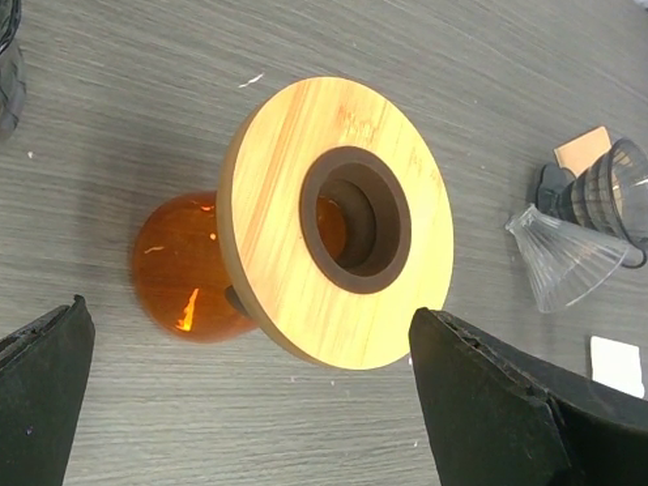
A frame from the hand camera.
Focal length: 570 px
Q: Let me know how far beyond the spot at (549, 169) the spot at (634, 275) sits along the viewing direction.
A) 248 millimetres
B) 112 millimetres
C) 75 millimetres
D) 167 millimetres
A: B)
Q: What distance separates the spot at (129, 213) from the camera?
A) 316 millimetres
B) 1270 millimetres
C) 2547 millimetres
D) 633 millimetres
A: A)
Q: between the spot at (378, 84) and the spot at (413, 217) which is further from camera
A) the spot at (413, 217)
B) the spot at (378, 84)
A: B)
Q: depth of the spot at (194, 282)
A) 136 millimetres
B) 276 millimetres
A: B)
